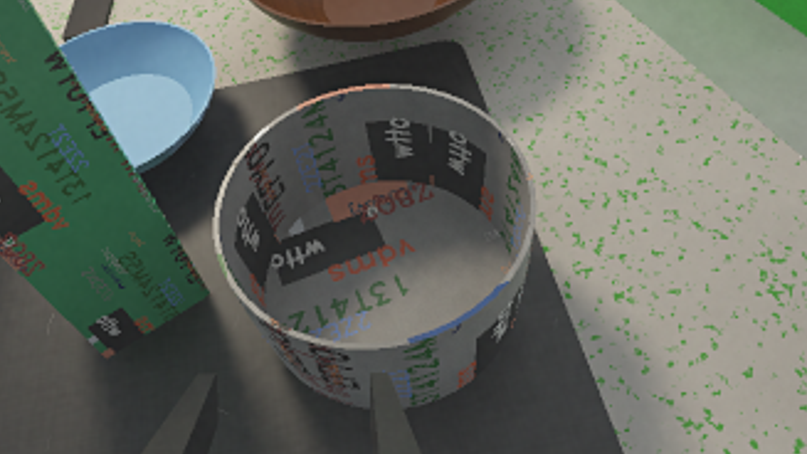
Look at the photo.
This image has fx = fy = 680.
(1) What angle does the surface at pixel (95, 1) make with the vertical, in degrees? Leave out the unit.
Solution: 89
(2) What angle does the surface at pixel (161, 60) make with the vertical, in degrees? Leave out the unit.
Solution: 45
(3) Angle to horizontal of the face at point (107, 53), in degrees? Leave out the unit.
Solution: 50
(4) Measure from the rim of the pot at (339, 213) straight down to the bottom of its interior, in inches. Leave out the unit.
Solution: 2
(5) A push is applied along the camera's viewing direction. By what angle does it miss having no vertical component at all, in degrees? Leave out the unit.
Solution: 56
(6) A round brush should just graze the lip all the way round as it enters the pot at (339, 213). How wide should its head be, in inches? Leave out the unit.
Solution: 4
